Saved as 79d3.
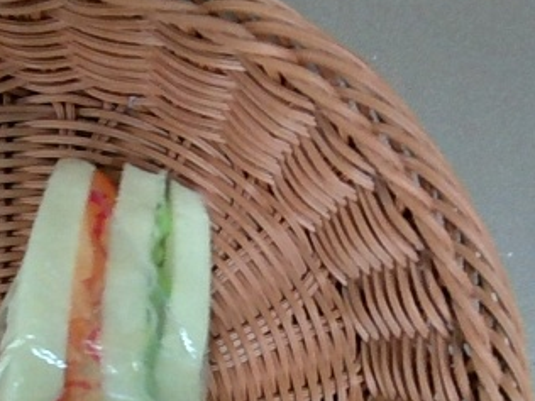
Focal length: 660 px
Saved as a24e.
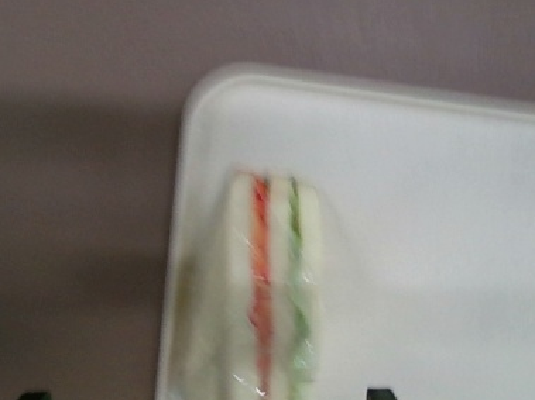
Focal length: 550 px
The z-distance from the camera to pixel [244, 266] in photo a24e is 24.6 cm.
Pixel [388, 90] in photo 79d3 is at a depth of 16.9 cm.
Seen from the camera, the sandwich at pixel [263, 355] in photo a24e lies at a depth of 23.6 cm.
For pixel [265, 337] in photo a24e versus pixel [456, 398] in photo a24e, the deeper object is pixel [456, 398] in photo a24e.
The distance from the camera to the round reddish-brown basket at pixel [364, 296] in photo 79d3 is 20.3 cm.
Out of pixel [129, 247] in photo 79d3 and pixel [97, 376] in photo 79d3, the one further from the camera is pixel [129, 247] in photo 79d3.
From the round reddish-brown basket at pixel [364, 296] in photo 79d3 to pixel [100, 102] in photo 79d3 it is 9.9 cm.
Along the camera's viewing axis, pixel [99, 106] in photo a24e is 27.8 cm out.
